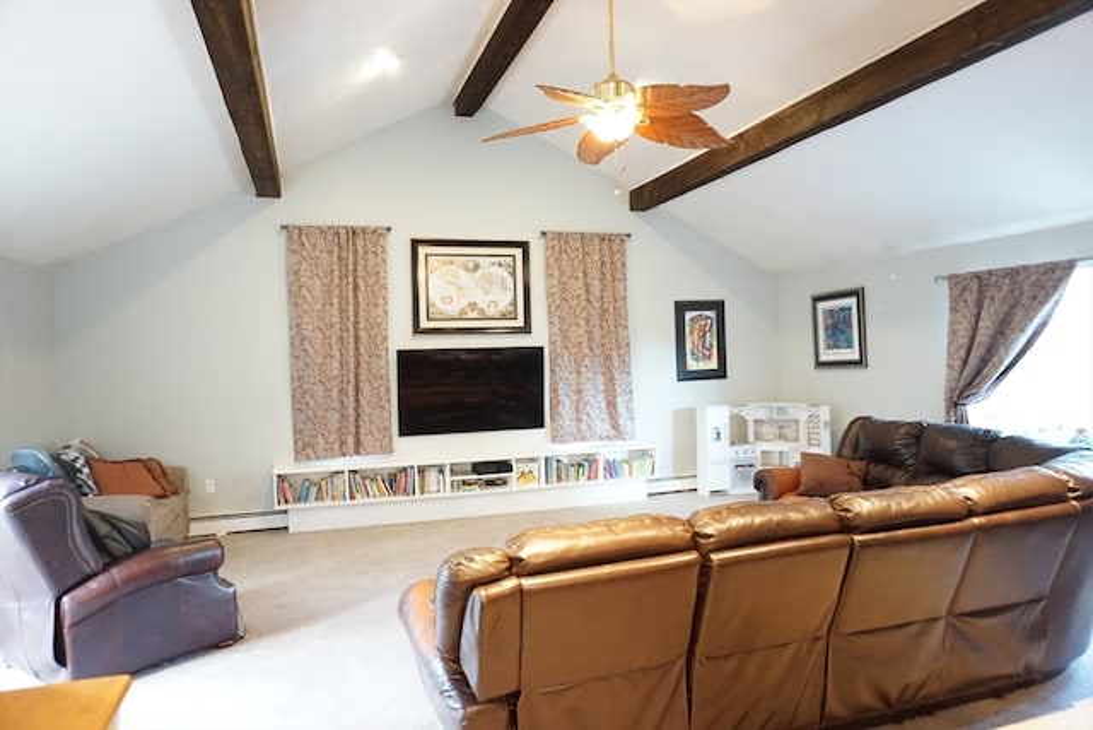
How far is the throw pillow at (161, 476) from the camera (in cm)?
512.5
